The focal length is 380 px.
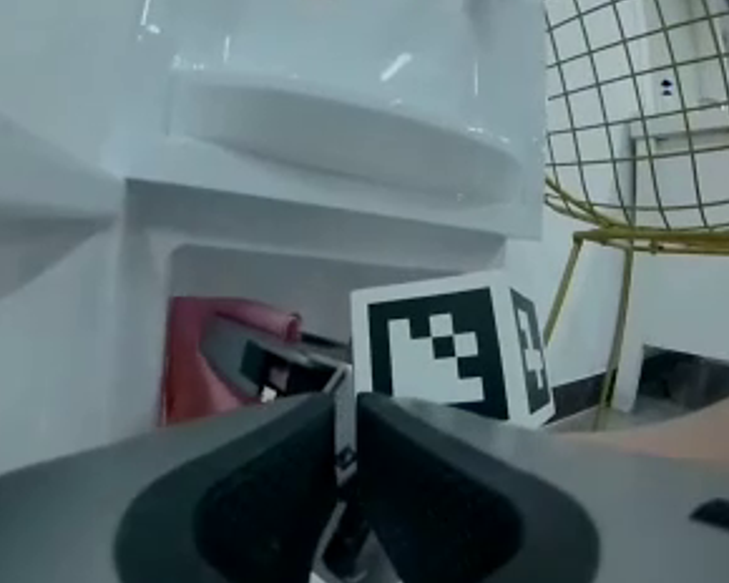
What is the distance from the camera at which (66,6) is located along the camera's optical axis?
5.04 inches

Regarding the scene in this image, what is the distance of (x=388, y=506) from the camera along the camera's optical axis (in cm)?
10.2

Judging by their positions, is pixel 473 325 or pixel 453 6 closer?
pixel 473 325

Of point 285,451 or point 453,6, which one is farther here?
point 453,6

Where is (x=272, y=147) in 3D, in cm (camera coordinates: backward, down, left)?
(-17.2, -7.0, 4.5)

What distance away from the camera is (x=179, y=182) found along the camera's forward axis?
0.535 feet

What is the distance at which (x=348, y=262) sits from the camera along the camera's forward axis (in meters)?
0.261

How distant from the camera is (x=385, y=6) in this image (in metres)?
0.226

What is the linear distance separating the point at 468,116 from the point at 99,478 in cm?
30.2

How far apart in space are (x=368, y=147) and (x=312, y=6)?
0.394 feet

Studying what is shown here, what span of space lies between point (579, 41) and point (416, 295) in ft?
3.004

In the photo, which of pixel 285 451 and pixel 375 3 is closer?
pixel 285 451

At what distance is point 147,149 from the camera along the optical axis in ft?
0.512

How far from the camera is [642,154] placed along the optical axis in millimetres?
856

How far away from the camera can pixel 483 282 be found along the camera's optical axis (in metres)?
0.153

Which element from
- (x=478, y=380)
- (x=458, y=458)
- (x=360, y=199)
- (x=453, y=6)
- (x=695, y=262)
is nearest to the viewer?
(x=458, y=458)

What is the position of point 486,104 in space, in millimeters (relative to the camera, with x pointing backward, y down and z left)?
(-271, -146, -100)

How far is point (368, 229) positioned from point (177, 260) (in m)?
0.124

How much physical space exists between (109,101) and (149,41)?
38mm

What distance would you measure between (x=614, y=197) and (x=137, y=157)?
1.019m

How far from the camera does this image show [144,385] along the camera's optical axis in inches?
8.39

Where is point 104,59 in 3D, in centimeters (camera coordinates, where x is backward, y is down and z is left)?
(-14.3, -11.3, 13.3)

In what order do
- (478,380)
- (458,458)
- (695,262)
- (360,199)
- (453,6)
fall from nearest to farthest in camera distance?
(458,458) → (478,380) → (360,199) → (453,6) → (695,262)
